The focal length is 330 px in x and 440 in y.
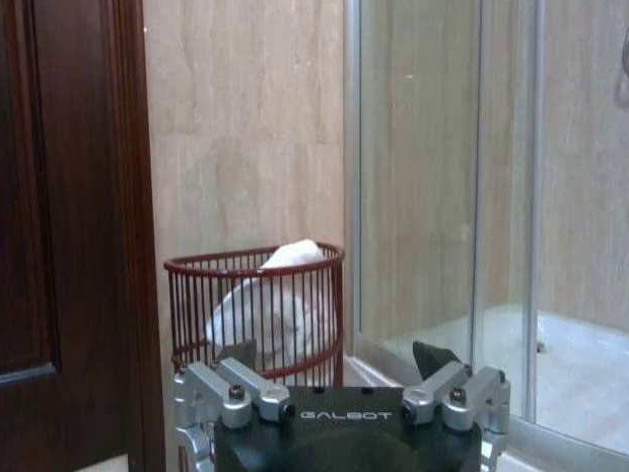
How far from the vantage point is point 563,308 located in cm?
120.1

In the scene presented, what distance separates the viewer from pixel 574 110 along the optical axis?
45.82 inches

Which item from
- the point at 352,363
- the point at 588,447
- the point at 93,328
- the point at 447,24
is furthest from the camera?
the point at 352,363

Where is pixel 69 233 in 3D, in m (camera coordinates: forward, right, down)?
(0.708, -0.525, -0.003)

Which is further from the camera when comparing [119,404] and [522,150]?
[119,404]

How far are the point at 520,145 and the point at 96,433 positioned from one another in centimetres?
99.1

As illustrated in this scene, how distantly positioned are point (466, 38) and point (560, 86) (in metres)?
0.85

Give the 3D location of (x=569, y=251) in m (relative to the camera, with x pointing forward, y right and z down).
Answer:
(1.183, 0.932, 0.042)

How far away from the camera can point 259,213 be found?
0.81 m

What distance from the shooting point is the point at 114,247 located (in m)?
0.69

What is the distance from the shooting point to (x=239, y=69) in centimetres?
76.8

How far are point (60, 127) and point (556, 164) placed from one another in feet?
5.01

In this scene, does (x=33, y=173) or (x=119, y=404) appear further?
(x=119, y=404)

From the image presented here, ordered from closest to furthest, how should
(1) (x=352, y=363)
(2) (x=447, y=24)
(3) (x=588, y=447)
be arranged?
(3) (x=588, y=447)
(2) (x=447, y=24)
(1) (x=352, y=363)

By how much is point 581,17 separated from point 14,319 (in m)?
1.76

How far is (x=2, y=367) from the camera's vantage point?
672 mm

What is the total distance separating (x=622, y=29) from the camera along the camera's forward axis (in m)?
1.06

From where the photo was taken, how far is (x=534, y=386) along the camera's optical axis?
570mm

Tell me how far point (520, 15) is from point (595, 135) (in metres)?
0.82

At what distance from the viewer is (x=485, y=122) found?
0.61m

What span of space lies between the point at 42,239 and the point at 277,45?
1.992 feet

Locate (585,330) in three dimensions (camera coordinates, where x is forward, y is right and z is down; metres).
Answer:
(1.131, 0.950, 0.248)
